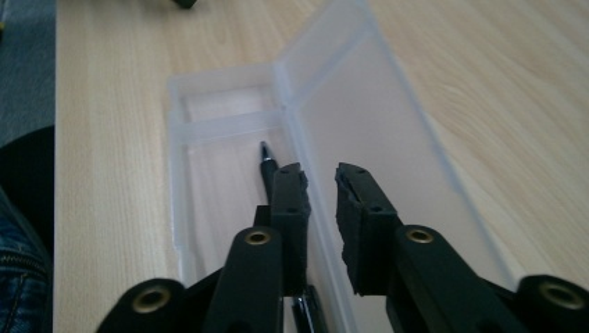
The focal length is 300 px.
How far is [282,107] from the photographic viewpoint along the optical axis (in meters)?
0.21

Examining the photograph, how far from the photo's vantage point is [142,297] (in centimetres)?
5.4

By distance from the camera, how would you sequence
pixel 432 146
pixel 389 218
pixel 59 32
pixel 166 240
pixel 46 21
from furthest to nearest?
pixel 46 21 > pixel 59 32 > pixel 432 146 > pixel 166 240 > pixel 389 218

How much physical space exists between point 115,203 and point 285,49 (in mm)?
166

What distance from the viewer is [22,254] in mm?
194

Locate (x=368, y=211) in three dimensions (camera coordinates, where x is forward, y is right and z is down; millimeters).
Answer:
(72, 18, 11)

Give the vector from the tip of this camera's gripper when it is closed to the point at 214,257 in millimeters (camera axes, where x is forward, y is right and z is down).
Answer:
(52, -52, 43)

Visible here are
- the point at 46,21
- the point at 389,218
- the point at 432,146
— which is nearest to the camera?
the point at 389,218

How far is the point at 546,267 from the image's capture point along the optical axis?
167 mm

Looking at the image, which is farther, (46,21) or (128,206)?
(46,21)

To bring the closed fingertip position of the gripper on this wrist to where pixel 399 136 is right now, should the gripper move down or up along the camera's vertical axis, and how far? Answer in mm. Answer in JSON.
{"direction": "up", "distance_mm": 27}

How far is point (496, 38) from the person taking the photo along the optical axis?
25.8 cm

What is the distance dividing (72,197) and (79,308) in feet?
0.21

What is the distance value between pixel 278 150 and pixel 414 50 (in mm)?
148

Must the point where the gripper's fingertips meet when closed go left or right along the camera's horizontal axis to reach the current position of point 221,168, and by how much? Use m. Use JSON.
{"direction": "left", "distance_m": 0.054}

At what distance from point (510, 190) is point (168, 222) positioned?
210 millimetres

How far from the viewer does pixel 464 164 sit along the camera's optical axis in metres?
0.20

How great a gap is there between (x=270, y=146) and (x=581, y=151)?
0.694ft

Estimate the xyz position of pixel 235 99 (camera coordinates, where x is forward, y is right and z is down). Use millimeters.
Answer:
(217, -42, -48)

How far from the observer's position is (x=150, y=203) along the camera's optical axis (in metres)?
0.18

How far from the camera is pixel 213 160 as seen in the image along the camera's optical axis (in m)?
0.19

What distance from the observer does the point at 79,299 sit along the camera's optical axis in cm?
15.2

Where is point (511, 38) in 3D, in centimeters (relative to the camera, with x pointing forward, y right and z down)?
(25.9, 18.8, -11.1)

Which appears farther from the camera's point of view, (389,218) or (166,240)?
(166,240)

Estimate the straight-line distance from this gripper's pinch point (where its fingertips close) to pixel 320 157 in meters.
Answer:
0.09

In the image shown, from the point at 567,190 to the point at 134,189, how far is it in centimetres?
27.0

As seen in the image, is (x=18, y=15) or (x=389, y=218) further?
(x=18, y=15)
